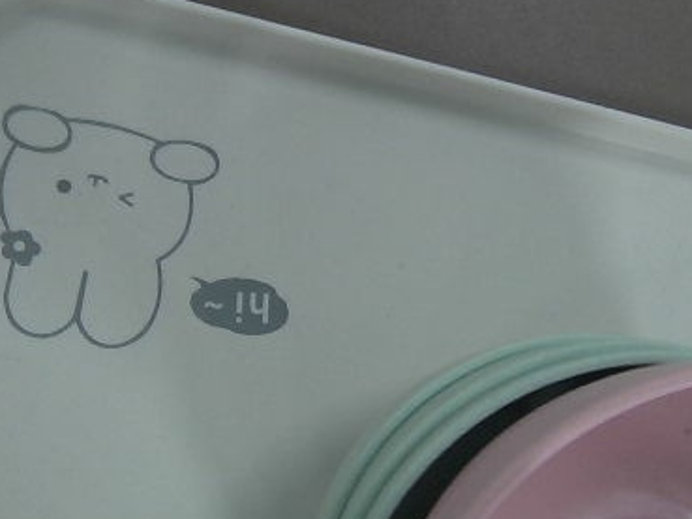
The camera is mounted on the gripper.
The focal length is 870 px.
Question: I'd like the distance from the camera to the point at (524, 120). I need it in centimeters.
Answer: around 26.4 centimeters

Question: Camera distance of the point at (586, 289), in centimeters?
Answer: around 27.0 centimeters

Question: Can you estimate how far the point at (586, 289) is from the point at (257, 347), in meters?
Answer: around 0.102 meters

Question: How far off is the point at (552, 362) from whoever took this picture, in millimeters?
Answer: around 249 millimeters

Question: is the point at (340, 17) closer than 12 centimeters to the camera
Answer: no

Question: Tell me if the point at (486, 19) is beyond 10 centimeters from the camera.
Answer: yes

